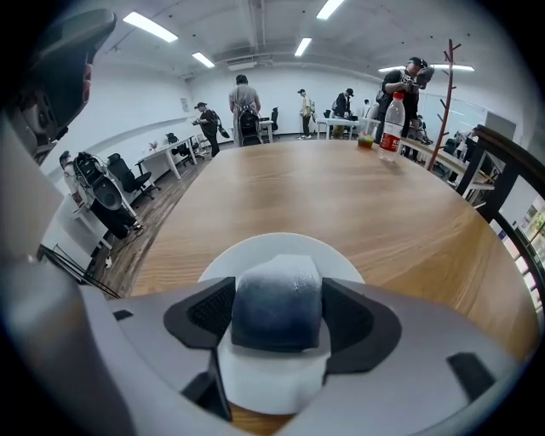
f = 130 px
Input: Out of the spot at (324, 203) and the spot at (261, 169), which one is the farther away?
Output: spot at (261, 169)
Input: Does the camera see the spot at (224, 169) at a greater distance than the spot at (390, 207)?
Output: Yes.
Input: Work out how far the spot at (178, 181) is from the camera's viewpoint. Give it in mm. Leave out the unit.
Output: 2427
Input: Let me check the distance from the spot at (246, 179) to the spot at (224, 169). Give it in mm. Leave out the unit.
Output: 121
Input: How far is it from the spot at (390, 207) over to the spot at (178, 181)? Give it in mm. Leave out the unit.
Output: 3352
